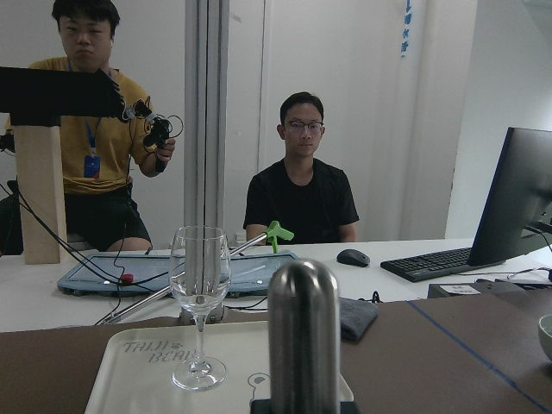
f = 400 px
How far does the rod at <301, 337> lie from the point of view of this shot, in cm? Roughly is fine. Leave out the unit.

12

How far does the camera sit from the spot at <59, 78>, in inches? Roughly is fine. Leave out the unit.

43

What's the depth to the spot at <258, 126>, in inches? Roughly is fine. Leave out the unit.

101

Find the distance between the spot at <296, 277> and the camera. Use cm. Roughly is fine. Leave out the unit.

12

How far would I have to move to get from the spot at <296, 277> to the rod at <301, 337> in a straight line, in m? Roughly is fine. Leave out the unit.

0.02

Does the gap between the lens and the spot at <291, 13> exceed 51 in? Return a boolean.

True

